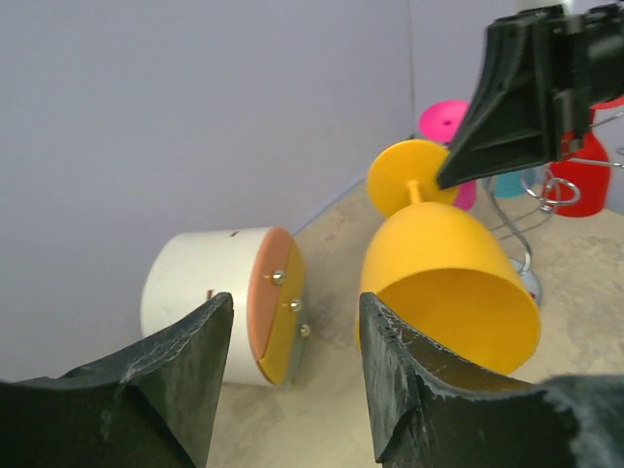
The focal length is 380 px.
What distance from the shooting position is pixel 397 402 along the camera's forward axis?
3.35 inches

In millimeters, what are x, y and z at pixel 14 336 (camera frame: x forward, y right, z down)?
(574, -463, 152)

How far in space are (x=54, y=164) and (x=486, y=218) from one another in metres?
0.78

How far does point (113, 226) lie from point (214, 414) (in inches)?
22.54

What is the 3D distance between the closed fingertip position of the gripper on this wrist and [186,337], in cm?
5.8

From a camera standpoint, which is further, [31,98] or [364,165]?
[364,165]

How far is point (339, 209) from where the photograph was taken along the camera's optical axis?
3.013ft

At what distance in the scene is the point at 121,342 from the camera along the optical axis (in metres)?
0.71

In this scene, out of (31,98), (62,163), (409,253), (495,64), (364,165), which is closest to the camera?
(409,253)

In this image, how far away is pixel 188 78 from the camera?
23.19 inches

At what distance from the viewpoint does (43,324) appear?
1.949ft

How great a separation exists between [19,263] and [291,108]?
1.705 ft

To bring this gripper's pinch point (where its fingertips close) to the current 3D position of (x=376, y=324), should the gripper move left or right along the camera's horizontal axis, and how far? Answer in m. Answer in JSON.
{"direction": "right", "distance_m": 0.026}

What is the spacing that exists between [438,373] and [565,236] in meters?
0.81

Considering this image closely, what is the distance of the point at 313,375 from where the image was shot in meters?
0.65

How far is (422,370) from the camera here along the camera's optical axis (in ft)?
0.25

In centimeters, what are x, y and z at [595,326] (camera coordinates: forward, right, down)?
(60.7, 45.1, 14.4)

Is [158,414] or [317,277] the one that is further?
[317,277]

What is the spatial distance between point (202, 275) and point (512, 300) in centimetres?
42.2

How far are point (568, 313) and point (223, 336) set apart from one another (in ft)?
2.23

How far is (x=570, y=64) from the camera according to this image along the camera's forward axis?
9.67 inches

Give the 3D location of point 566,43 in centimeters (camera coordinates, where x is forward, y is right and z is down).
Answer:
(24.2, 16.2, -12.5)

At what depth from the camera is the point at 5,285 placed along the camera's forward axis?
0.54m

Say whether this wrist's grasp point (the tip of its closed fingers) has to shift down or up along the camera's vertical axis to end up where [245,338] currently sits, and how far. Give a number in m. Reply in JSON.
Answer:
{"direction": "down", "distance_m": 0.104}

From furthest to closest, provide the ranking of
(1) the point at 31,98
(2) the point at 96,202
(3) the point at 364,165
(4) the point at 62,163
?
(3) the point at 364,165 > (2) the point at 96,202 > (4) the point at 62,163 > (1) the point at 31,98

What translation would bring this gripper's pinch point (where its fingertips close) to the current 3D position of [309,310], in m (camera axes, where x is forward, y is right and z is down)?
(0.593, -0.006, 0.118)
